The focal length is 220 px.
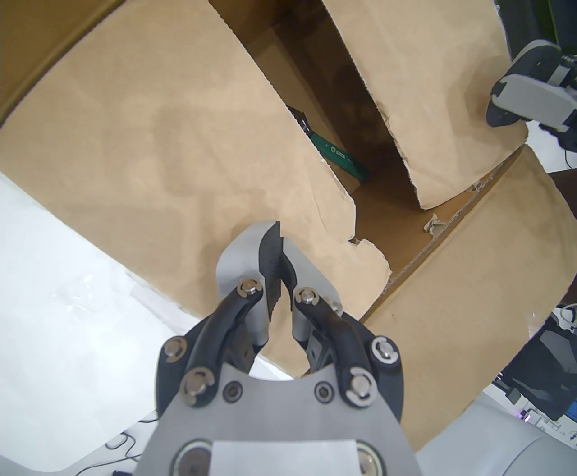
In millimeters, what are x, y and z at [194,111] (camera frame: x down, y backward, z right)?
(-64, -104, -43)

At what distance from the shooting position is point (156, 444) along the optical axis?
4.8 centimetres

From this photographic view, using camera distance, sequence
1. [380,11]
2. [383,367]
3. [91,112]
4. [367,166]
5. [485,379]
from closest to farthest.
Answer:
[383,367]
[91,112]
[380,11]
[485,379]
[367,166]

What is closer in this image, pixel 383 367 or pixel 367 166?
pixel 383 367

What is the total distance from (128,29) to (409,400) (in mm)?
297

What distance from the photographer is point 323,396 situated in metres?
0.060

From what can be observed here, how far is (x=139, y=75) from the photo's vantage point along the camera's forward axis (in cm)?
9.2

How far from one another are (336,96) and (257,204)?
0.227 m

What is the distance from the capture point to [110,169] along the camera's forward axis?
0.326 ft

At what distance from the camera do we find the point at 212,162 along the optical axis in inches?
4.44

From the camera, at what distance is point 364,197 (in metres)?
0.288

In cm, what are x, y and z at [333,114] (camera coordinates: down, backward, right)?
(-16.1, -27.1, 6.7)

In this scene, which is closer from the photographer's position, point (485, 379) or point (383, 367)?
point (383, 367)

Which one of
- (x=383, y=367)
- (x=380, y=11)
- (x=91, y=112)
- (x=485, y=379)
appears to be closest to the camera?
(x=383, y=367)

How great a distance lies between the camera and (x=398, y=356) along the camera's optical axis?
0.231 feet

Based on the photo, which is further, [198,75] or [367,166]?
[367,166]

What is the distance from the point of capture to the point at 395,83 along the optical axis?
0.147 meters

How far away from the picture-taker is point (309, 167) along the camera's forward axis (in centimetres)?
13.1

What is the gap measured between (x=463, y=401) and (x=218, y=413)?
227 millimetres

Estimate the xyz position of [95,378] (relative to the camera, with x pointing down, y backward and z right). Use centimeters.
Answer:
(19.3, -28.0, -25.9)

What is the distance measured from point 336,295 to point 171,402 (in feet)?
0.234

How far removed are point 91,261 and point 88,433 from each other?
11.63 inches

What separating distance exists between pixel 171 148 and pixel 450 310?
23.1 cm
